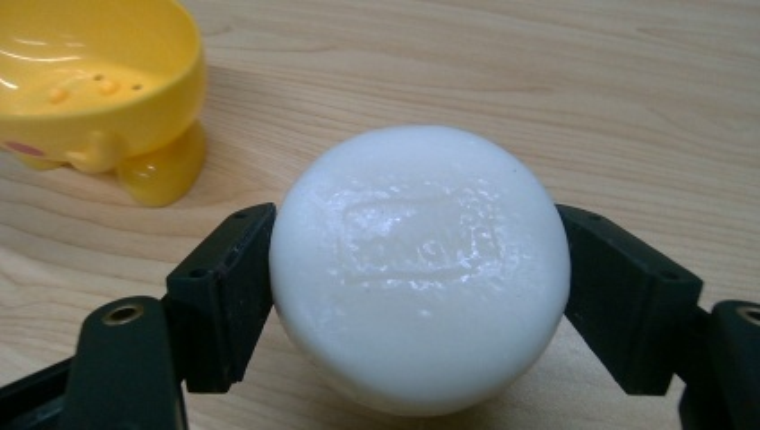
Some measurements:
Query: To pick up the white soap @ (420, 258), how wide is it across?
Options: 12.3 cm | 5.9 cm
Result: 5.9 cm
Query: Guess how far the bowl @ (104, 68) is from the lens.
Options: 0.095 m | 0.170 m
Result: 0.170 m
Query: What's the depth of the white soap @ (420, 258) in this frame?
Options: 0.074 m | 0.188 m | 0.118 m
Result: 0.074 m
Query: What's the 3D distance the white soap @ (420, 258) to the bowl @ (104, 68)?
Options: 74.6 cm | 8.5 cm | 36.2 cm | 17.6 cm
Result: 17.6 cm
